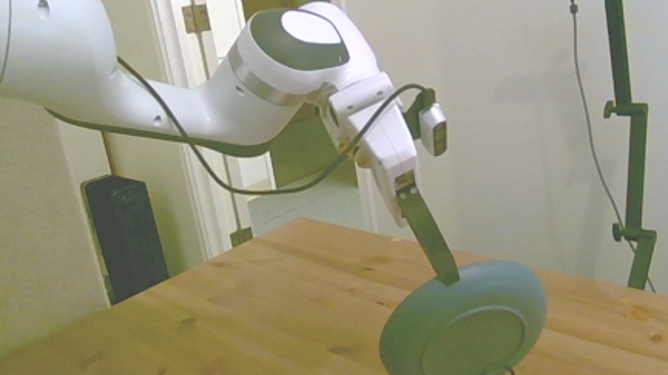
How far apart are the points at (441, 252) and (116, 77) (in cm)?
33.7
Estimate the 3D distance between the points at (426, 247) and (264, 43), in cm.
25.3
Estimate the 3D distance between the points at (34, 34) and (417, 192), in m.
0.35
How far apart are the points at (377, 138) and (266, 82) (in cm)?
13.2
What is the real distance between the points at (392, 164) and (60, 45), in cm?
28.1
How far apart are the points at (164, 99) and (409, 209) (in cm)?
26.9
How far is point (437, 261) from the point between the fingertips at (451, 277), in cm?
2.1
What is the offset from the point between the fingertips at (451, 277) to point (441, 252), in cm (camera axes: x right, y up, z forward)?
-0.9, 2.4, -0.1
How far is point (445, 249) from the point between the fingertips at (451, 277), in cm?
2.8
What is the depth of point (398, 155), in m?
0.54
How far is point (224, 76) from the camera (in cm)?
61.9
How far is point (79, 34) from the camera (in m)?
0.45
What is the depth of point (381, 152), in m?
0.54
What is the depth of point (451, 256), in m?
0.59
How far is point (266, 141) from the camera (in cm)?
66.6
